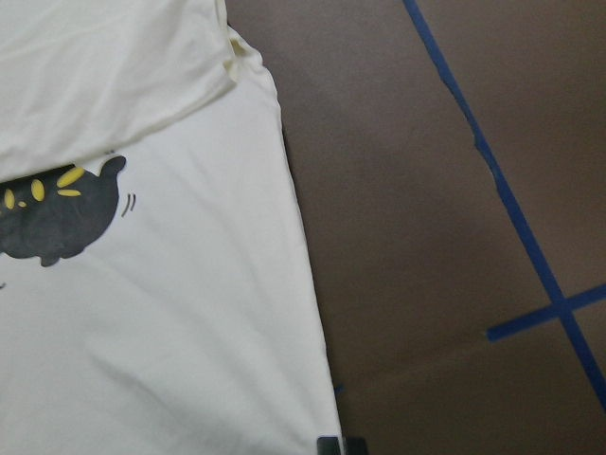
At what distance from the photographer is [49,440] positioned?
1.214 ft

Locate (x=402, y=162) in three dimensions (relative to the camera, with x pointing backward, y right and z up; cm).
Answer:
(-37.7, 8.5, 5.5)

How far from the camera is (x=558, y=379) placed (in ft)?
1.088

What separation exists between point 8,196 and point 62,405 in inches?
7.83

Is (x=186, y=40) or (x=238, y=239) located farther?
(x=186, y=40)

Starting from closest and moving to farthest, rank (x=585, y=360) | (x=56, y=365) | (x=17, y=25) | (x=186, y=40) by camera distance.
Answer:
(x=585, y=360) → (x=56, y=365) → (x=186, y=40) → (x=17, y=25)

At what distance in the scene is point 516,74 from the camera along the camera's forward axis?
1.226 feet

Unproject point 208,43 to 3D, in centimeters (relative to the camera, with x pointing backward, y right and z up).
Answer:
(-41.9, -9.1, 17.5)

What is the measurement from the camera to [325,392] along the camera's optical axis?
0.333 m

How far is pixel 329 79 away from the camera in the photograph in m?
0.399

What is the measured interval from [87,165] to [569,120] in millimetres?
424

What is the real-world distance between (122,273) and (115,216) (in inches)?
2.23

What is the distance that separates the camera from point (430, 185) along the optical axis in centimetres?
37.1

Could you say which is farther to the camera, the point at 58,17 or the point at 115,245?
the point at 58,17

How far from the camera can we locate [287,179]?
0.380 metres

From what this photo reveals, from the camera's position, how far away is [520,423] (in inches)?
13.17

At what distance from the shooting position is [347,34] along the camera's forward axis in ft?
1.323

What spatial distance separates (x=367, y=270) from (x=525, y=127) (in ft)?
0.585

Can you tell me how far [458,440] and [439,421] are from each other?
0.76 inches

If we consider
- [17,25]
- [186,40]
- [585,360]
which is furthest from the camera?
[17,25]

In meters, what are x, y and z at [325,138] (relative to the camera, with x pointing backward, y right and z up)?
(-0.390, 0.019, 0.078)

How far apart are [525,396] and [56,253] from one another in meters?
0.425

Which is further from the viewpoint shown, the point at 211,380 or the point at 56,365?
the point at 56,365
